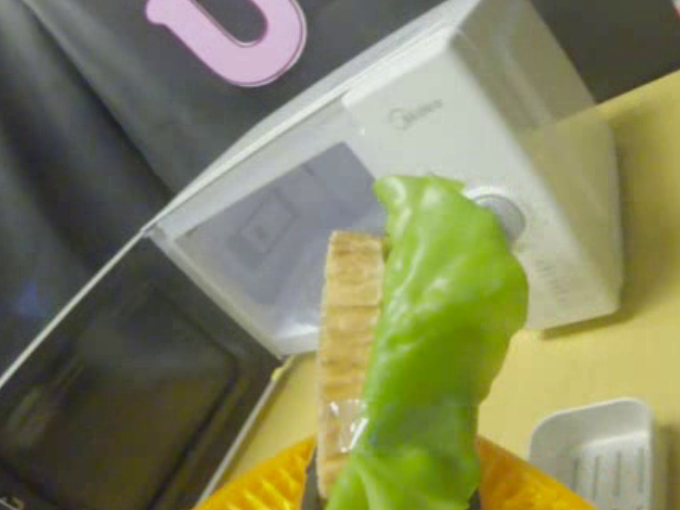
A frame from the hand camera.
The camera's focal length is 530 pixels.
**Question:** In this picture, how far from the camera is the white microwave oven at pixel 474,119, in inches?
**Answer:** about 10.7 in

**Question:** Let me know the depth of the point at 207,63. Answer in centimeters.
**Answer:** about 79.1 cm

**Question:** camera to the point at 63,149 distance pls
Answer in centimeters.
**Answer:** about 98.1 cm

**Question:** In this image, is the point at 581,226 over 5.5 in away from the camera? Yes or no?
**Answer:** yes

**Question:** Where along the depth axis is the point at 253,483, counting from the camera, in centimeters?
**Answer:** about 11.1 cm

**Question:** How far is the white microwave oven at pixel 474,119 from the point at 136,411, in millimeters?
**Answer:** about 421 mm

